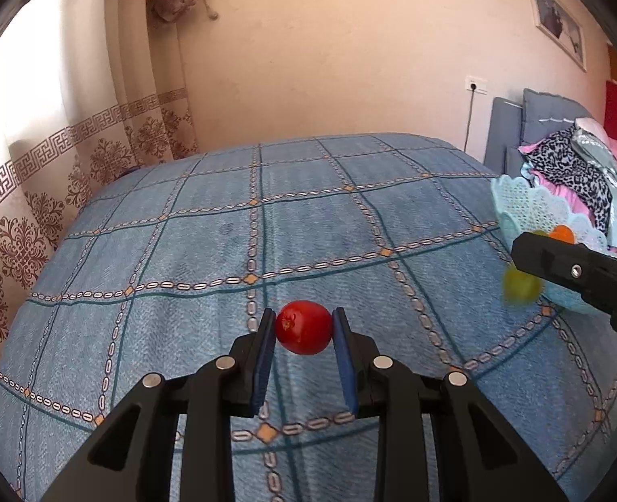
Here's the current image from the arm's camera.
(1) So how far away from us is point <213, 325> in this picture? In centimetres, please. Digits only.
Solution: 17.2
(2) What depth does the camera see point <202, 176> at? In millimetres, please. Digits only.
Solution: 372
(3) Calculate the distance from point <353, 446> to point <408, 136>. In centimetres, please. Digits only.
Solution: 59.2
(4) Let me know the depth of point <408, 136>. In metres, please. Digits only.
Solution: 0.509
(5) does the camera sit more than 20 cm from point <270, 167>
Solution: Yep
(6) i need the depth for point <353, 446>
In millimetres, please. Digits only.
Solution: 106
